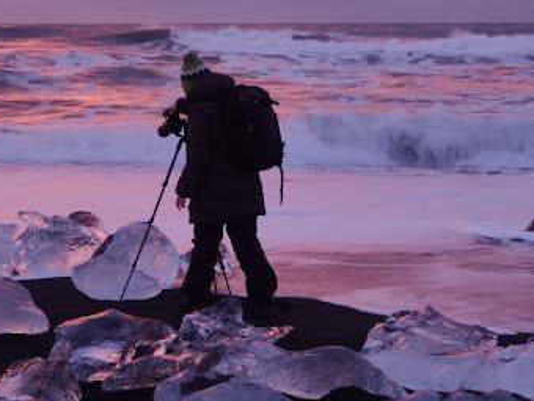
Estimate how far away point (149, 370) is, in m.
4.898
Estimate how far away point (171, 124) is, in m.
6.820
